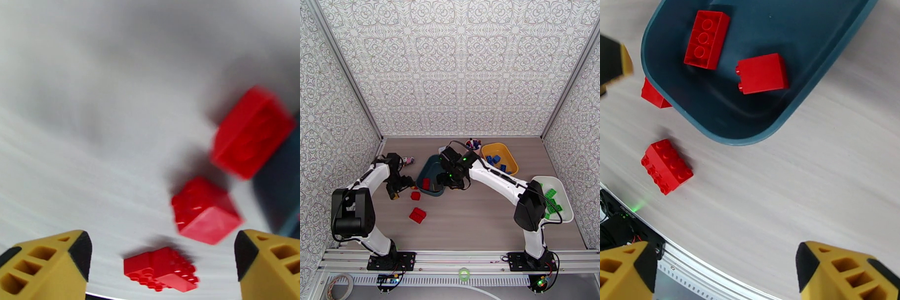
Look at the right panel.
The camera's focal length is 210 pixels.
Is the gripper pointing at the short brick @ (x=762, y=73) tightly enough, meaning within 5 cm? no
How far apart are the jaw tips and the long brick @ (x=706, y=38)? Reply in plain English. Estimated at 20.2 cm.
How far in the gripper's pointing direction does the short brick @ (x=762, y=73) lie beyond the fingertips? Reply in plain English. Approximately 12.4 cm.
